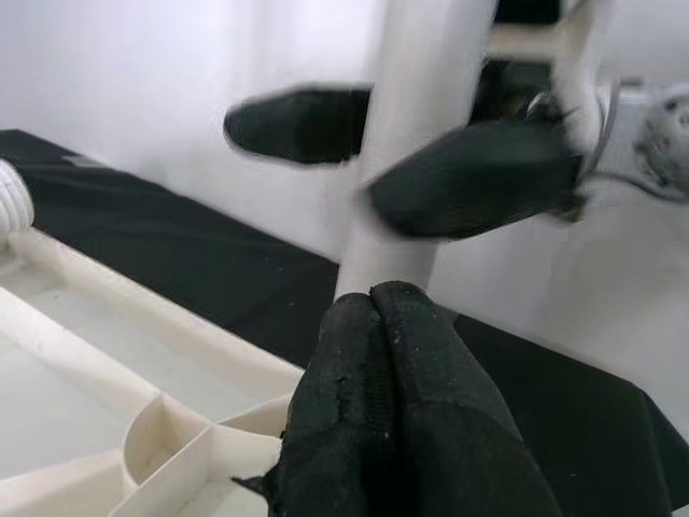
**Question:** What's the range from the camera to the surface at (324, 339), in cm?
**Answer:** 7.8 centimetres

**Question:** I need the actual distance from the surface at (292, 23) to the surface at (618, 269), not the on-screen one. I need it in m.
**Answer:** 0.376 metres

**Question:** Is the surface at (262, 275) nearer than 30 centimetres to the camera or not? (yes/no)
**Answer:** No

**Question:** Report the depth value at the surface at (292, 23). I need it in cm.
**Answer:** 41.7 centimetres

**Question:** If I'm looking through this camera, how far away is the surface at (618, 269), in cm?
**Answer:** 36.8 centimetres

